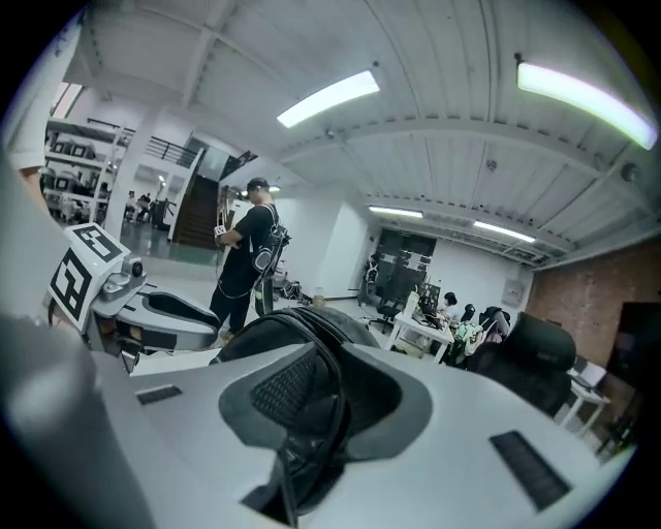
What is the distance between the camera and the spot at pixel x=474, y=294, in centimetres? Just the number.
308.4
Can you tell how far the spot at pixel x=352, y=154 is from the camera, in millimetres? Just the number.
2236
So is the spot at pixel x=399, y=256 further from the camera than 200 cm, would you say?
yes
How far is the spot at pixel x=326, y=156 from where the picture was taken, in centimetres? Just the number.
251.1
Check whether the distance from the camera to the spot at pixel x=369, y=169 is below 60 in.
no
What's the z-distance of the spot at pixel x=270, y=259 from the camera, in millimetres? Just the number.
1219
